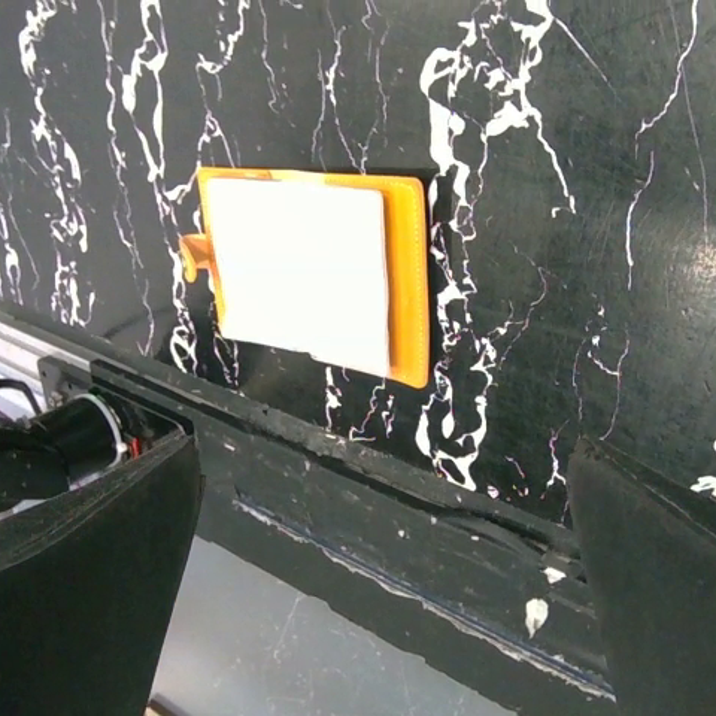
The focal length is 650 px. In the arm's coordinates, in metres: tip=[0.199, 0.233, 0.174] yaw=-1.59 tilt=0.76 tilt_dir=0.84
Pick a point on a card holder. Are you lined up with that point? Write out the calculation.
Card holder: pixel (400, 190)
Where the gripper would land if it went straight down: (607, 286)
Gap right in the image ≈ -0.093 m
Gap up in the image ≈ 0.034 m
Image right, in the arm's axes = (cos(yaw), sin(yaw)) = (cos(-1.59), sin(-1.59)) = (-0.019, -1.000)
Image up, in the arm's axes = (-sin(yaw), cos(yaw)) = (1.000, -0.019)
Move = gap right × image right + gap up × image up = -0.093 × (-0.019, -1.000) + 0.034 × (1.000, -0.019) = (0.036, 0.092) m
Target = tip + move = (0.199, 0.233) + (0.036, 0.092) = (0.235, 0.325) m
Length of the move = √(0.036² + 0.092²) = 0.099 m
Lined up (within 0.02 m)? 0.099 ≥ 0.02, so no
